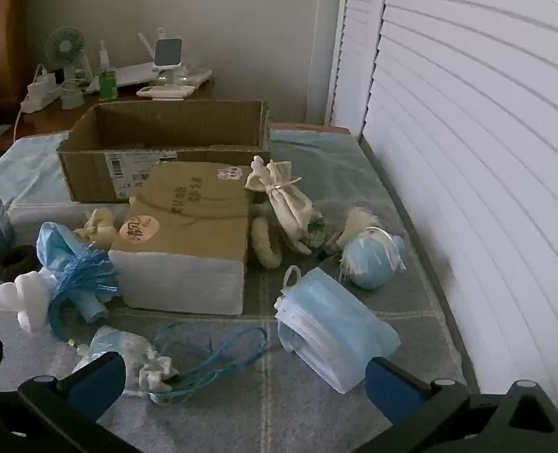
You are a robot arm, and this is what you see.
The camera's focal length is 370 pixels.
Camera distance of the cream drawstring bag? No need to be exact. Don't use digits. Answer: twenty-nine centimetres
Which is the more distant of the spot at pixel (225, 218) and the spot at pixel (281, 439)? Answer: the spot at pixel (225, 218)
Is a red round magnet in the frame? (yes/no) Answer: no
